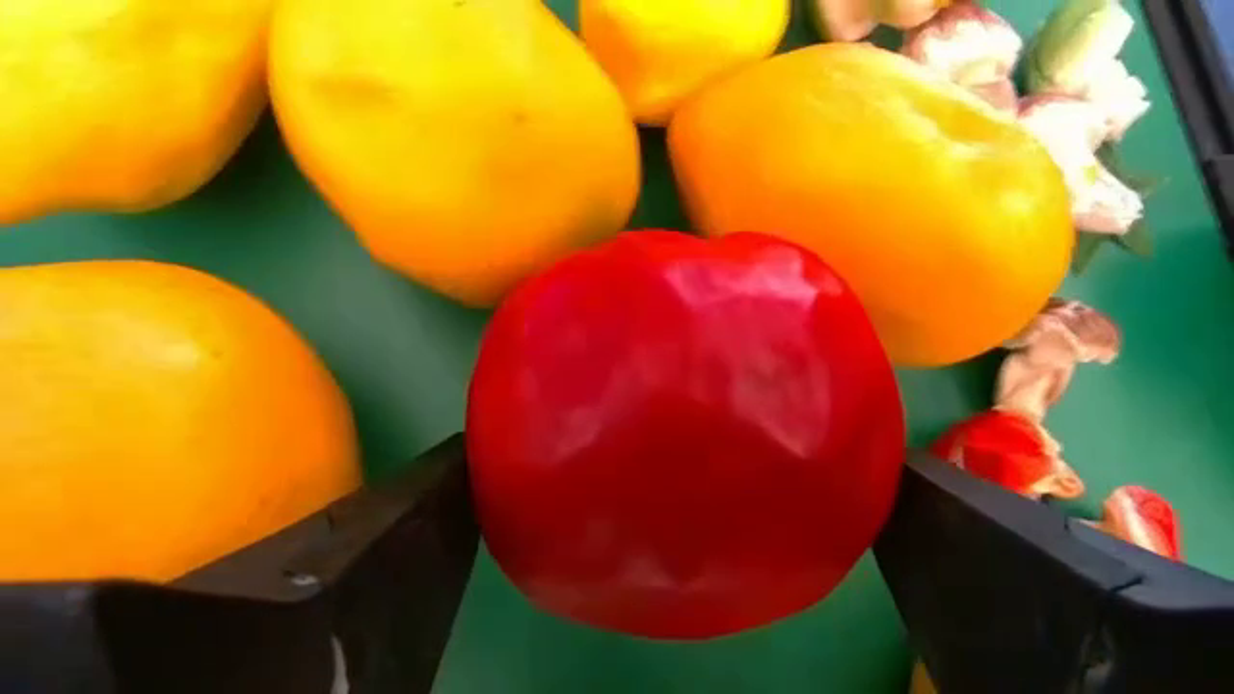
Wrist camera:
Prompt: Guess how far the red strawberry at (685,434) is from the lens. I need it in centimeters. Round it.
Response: around 7 cm

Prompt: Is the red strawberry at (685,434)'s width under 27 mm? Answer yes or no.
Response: no

